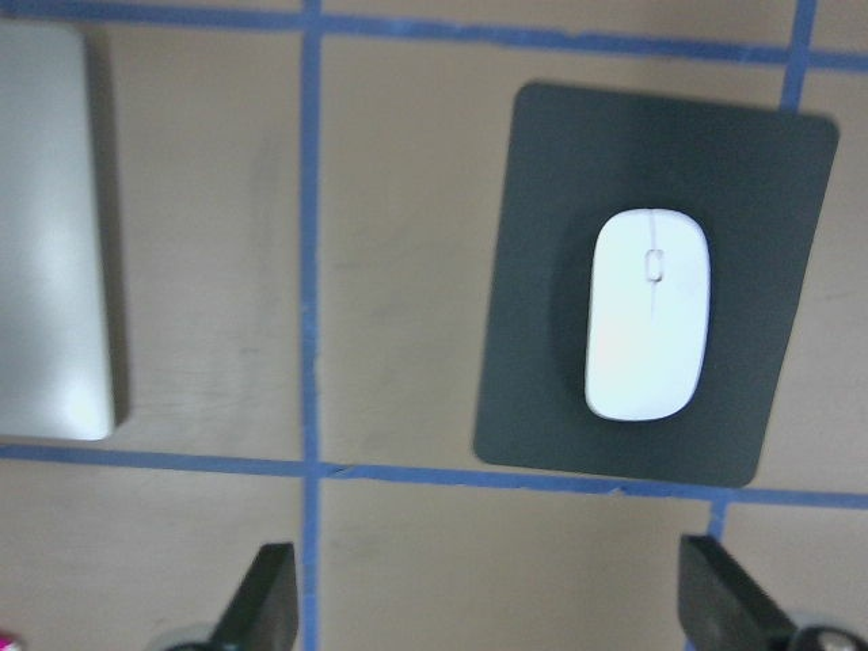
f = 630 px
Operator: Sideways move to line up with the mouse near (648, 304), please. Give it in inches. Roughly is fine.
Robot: 4 inches to the right, approximately.
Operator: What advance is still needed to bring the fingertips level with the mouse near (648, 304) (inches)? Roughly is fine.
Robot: 6 inches from the fingertips.
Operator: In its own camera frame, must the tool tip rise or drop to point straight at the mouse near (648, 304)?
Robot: Head up to aim at the mouse near (648, 304).
